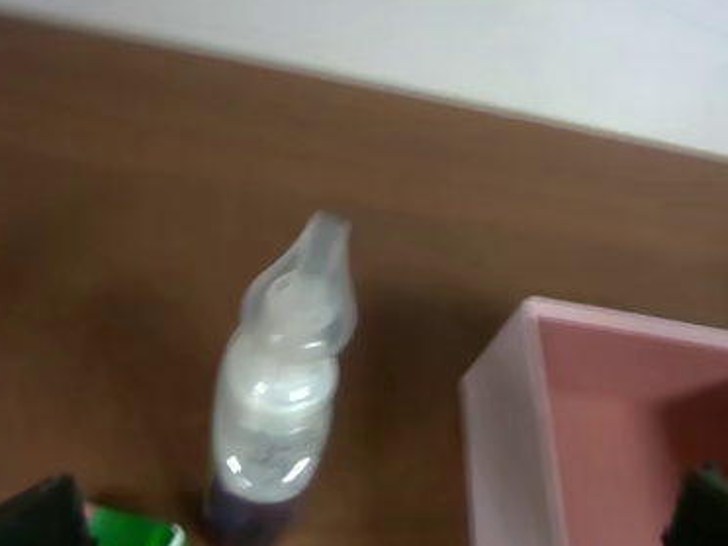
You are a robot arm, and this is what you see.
Q: After mirroring the image top-to-bottom, which would appear higher, the soap bottle located at (298,318) or the soap bar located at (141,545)?
A: the soap bar
Q: An instruction says 'move ___ from the soap bottle located at (298,318) to reach the soap bar' in the camera's view. Which word would make it wrong, left or right?
A: right
Q: If one person said the soap bar is left of the soap bottle located at (298,318) and another said the soap bottle located at (298,318) is left of the soap bar, which claim would be right, the first claim or the second claim?
A: the first claim
Q: A curtain is raised over the photo from its bottom edge. Which of the soap bottle located at (298,318) or the soap bar gets covered first?
A: the soap bar
